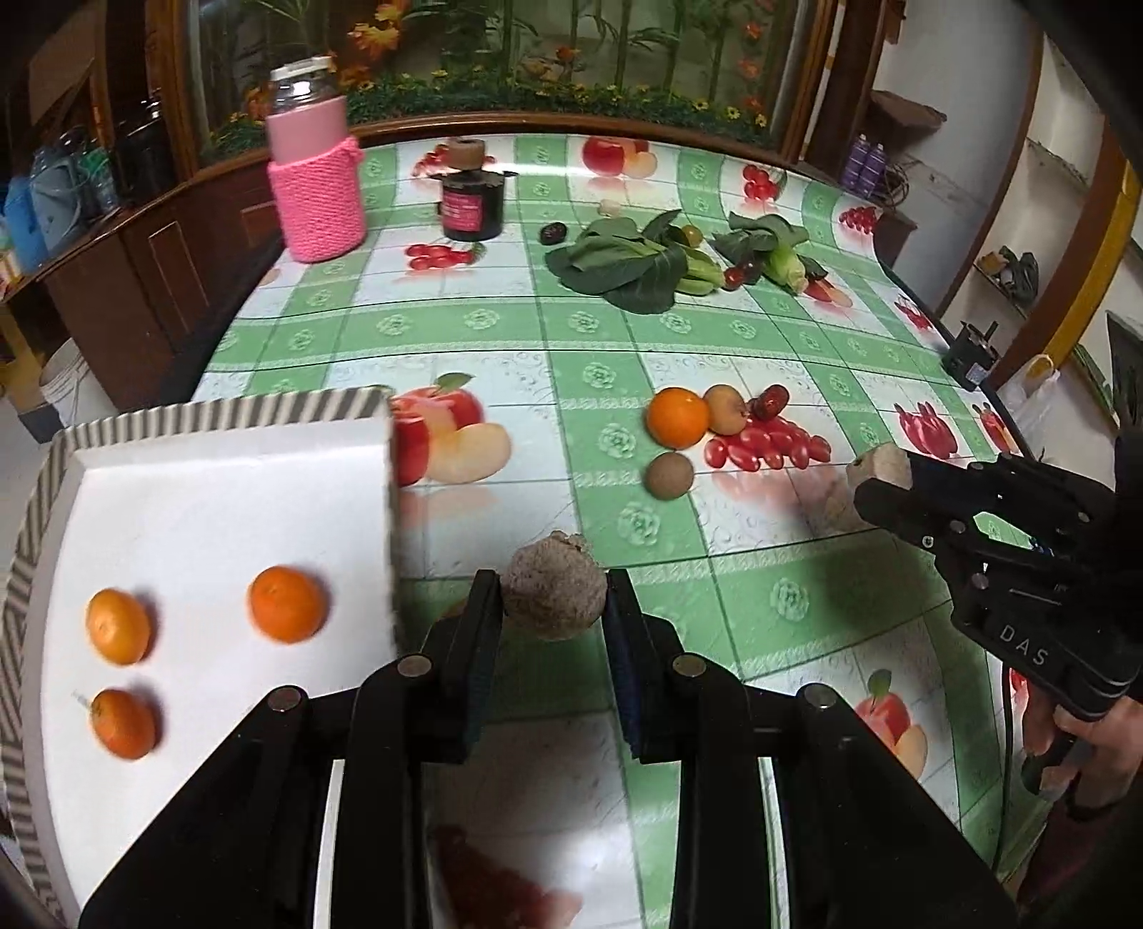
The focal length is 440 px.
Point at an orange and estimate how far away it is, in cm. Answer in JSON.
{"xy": [287, 601], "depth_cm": 13.4}
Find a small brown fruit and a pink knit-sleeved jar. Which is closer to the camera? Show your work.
Small brown fruit: at (728, 408), depth ≈ 21.7 cm
Pink knit-sleeved jar: at (315, 156), depth ≈ 24.1 cm
Depths: 21.7 < 24.1
Answer: small brown fruit
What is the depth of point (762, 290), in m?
0.35
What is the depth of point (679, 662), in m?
0.08
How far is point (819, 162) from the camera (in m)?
1.06
